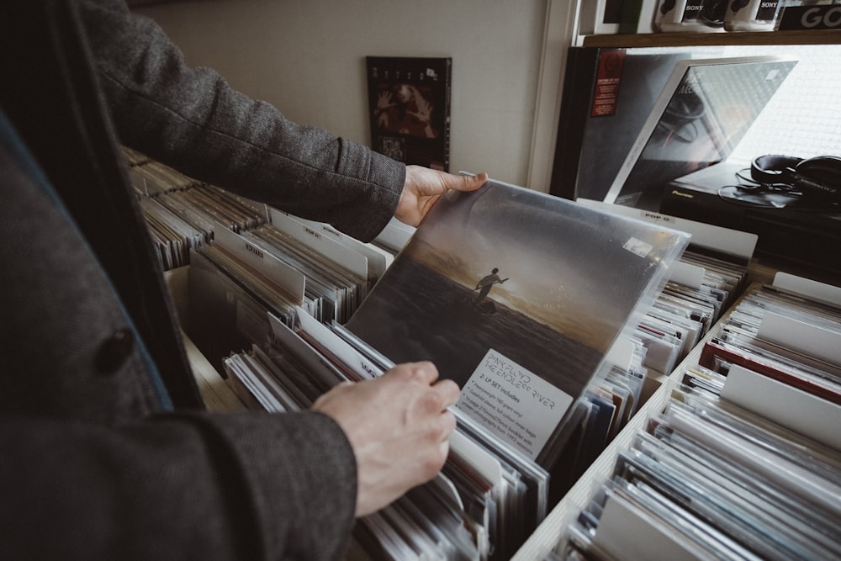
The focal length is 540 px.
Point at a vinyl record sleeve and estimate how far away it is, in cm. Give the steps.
Pixel: (515, 302)
Edge pixels: (364, 340), (684, 246)
Size in pixels = √((684 − 364)² + (340 − 246)²) = 334 px
True size ≈ 38.1 cm
Distance = focal length × true size / size in pixels = 540 × 38.1 / 334 = 61.6 cm
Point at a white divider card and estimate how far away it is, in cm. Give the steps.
Pixel: (690, 227)
Edge pixels: (579, 198), (755, 247)
Size in pixels = √((755 − 579)² + (247 − 198)²) = 183 px
True size ≈ 25.6 cm
Distance = focal length × true size / size in pixels = 540 × 25.6 / 183 = 75.5 cm
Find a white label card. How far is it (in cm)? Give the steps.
Pixel: (514, 403)
Edge pixels: (473, 374), (553, 430)
Size in pixels = √((553 − 473)² + (430 − 374)²) = 98 px
True size ≈ 10.4 cm
Distance = focal length × true size / size in pixels = 540 × 10.4 / 98 = 57.3 cm
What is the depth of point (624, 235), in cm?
59.6
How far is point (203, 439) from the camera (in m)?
0.346
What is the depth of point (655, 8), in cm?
71.1
